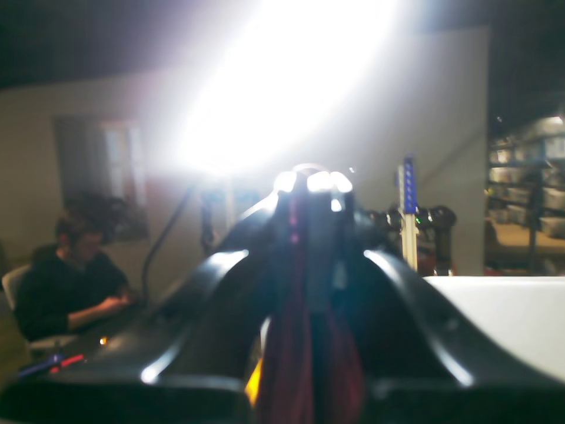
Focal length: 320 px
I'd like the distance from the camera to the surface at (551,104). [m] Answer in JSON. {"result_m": 2.172}
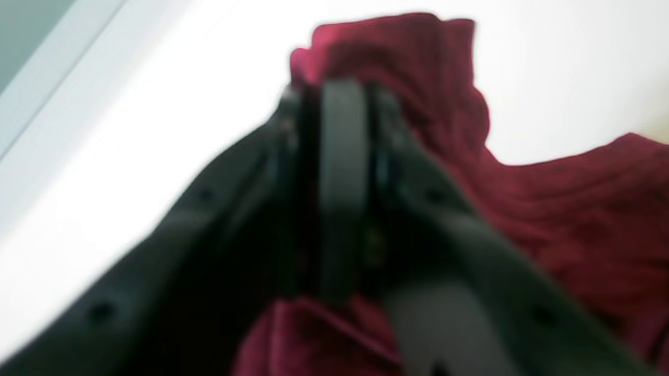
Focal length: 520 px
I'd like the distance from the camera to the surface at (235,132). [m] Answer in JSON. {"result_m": 0.344}
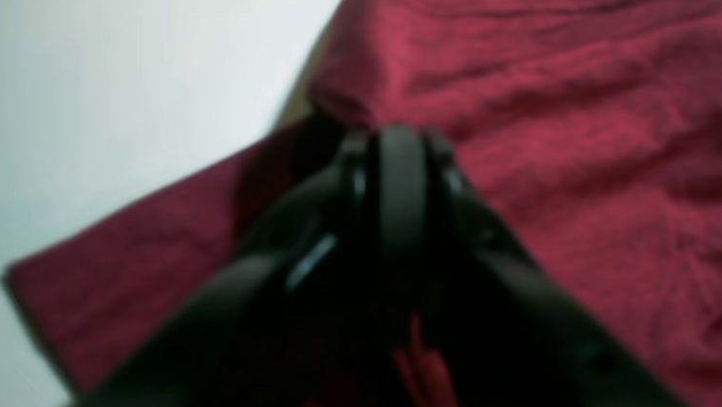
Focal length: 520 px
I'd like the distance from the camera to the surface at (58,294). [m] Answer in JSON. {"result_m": 0.123}
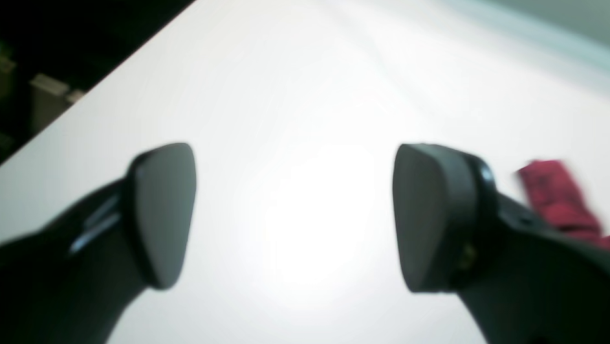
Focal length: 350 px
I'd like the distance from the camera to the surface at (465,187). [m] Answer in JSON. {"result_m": 0.074}
